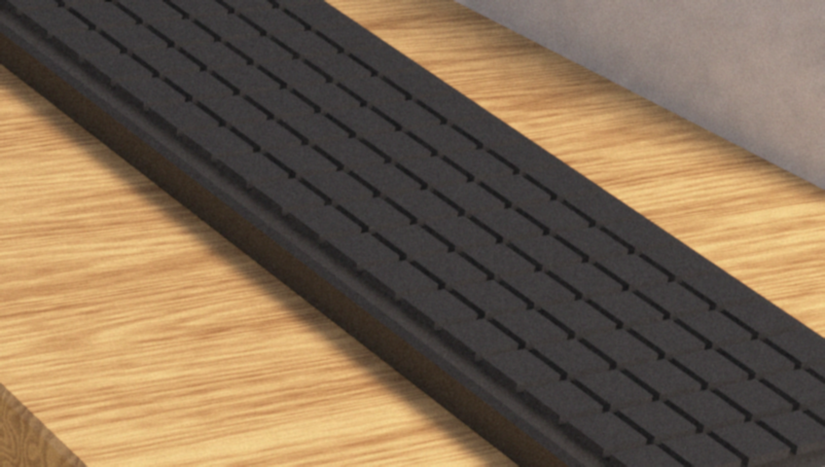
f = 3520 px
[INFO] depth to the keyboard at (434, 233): 107.2 cm
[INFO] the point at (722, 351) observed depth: 103.5 cm
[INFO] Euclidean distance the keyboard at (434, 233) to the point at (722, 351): 9.9 cm
